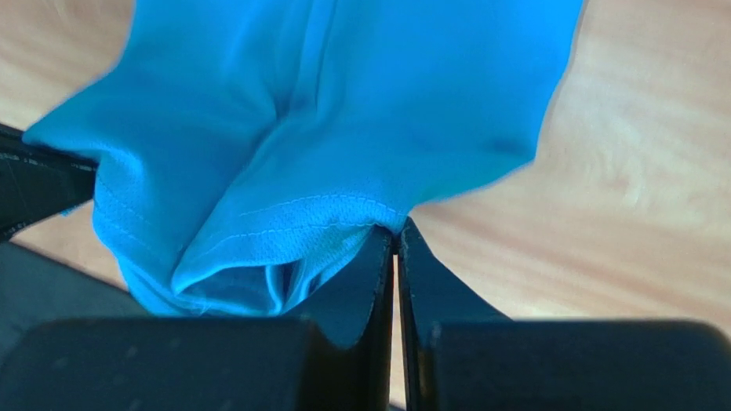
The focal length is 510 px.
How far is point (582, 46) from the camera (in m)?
0.220
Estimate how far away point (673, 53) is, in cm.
21.2
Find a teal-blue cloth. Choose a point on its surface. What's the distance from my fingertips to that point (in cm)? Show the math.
Where the fingertips would meet: at (398, 223), depth ≈ 14.9 cm
Teal-blue cloth: at (325, 91), depth ≈ 23.4 cm
Forward = object depth - fingertip depth = 23.4 - 14.9 = 8.5 cm
Right of the fingertips ≈ -3.4 cm
Down from the fingertips ≈ -5.1 cm
Straight-line distance = sqrt(forward^2 + right^2 + down^2) = sqrt(8.5^2 + (-3.4)^2 + (-5.1)^2) = 10.5 cm
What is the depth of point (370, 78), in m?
0.233
